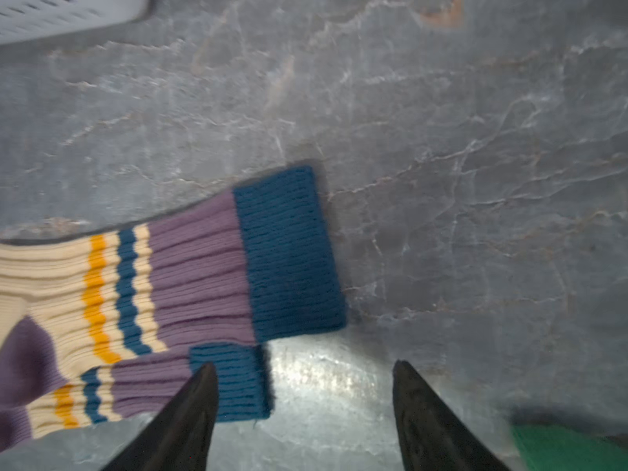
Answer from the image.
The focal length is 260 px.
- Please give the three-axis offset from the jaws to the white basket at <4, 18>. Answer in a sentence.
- To bring the fingertips to the white basket, the gripper must move 156 millimetres to the left, 118 millimetres up and 103 millimetres forward.
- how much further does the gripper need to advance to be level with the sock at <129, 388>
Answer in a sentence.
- Along the gripper's pointing direction, the sock at <129, 388> lies ahead of the fingertips by 37 millimetres.
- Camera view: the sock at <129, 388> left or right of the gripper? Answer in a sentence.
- Horizontally, the sock at <129, 388> is offset from the gripper to the left.
